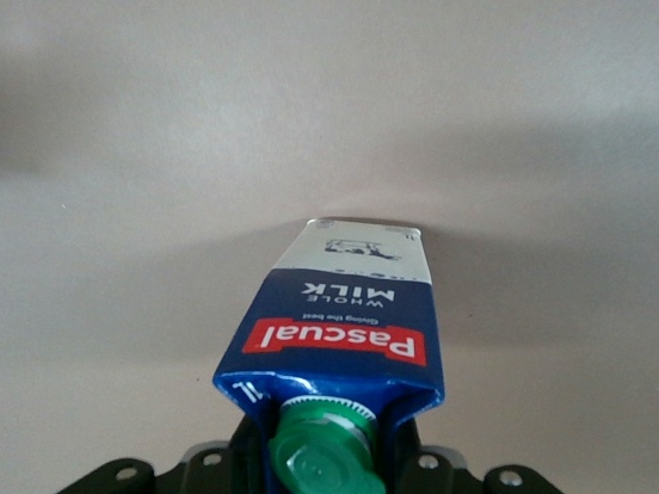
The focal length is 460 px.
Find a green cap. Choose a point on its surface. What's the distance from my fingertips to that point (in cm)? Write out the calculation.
Where the fingertips would meet: pixel (331, 440), depth ≈ 16.4 cm
Green cap: pixel (324, 439), depth ≈ 12.2 cm
Ahead = object depth − fingertip depth = 12.2 − 16.4 = -4.2 cm
Right of the fingertips ≈ 0.1 cm
Down from the fingertips ≈ -1.6 cm
Total distance = √(ahead² + right² + down²) = √((-4.2)² + 0.1² + (-1.6)²) = 4.5 cm
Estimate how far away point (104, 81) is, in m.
0.306
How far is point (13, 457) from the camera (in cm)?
38.9
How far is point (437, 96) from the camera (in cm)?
29.9
